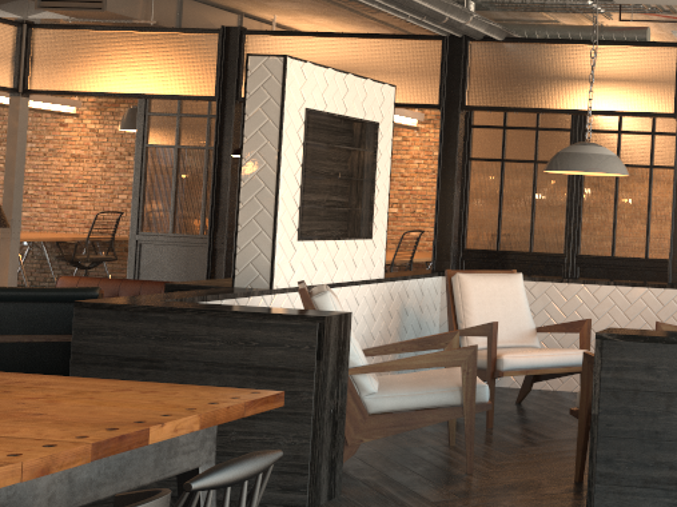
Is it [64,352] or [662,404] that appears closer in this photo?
[662,404]

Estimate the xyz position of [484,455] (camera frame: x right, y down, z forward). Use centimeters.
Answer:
(75, 109, 616)

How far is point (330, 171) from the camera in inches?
281

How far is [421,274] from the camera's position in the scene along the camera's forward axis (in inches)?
330

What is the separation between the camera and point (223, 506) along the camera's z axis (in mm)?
2845

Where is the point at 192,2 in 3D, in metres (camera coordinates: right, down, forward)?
(-1.22, -2.26, 11.03)

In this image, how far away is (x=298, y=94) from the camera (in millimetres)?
6743

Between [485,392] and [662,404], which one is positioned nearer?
[662,404]

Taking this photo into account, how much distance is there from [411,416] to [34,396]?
2.67 meters

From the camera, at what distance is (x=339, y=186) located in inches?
285

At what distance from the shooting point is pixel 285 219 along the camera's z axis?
672 centimetres

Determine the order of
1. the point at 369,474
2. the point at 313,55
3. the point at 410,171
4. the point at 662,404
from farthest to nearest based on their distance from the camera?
1. the point at 410,171
2. the point at 313,55
3. the point at 369,474
4. the point at 662,404

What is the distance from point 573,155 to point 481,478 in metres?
1.88

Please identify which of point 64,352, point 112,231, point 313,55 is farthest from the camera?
point 112,231

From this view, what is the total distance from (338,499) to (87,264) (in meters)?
12.0

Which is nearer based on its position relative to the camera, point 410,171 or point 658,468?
point 658,468

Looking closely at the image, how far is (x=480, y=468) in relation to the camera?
585 centimetres

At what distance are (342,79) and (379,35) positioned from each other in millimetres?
2649

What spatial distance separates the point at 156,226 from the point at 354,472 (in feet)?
21.2

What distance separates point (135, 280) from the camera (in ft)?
32.6

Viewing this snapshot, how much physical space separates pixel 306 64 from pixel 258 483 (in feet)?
13.6

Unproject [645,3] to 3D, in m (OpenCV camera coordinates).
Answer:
(2.06, -1.79, 7.74)

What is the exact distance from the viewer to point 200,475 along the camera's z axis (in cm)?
275
